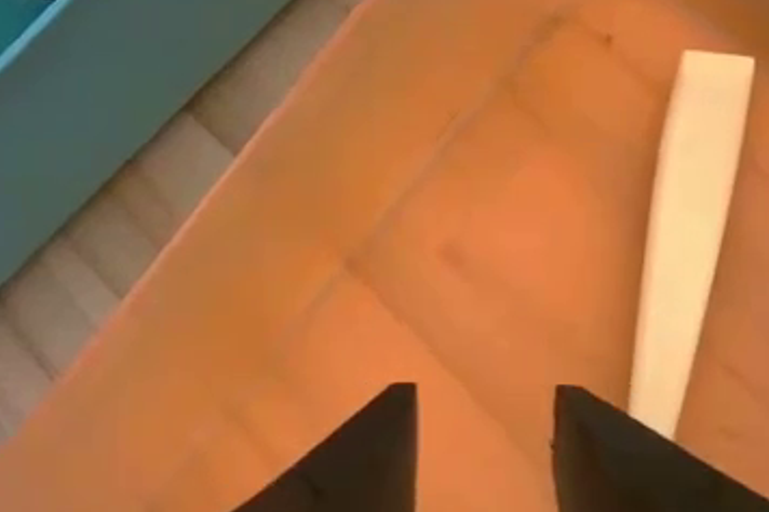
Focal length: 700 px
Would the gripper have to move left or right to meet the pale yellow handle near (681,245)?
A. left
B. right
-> B.
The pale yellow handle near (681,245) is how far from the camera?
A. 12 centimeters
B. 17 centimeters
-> B.
